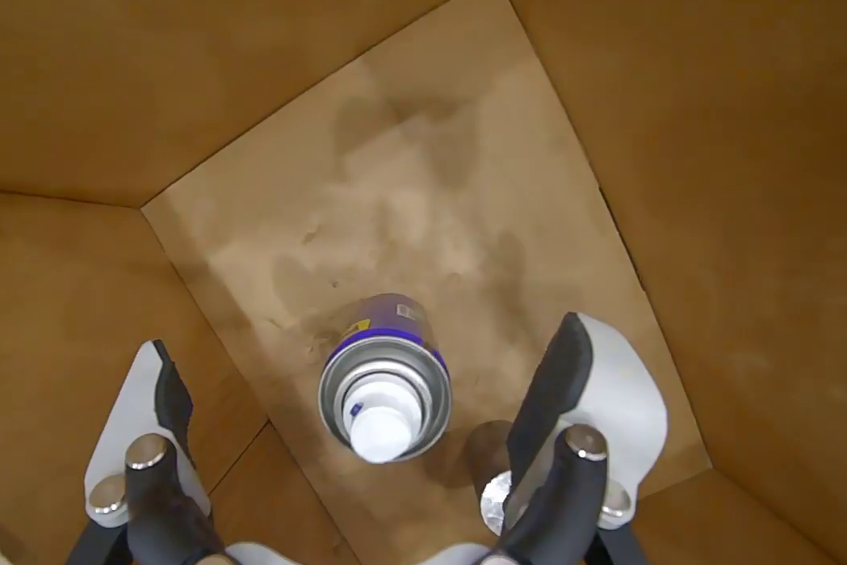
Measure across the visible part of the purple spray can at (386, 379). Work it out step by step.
Actual span ≈ 4.2 cm
Edge pixels: (319, 409), (442, 355)
Span in the image = √((442 − 319)² + (409 − 355)²) = 134 px
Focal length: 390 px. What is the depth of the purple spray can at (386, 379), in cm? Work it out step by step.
Depth = focal length × actual span / span in the image = 390 × 4.2 / 134 = 12.2 cm
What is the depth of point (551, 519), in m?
0.065
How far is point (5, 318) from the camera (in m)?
0.125
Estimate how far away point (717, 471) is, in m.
0.208
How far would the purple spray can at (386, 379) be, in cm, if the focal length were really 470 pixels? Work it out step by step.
Depth = focal length × actual span / span in the image = 470 × 4.2 / 134 = 14.7 cm
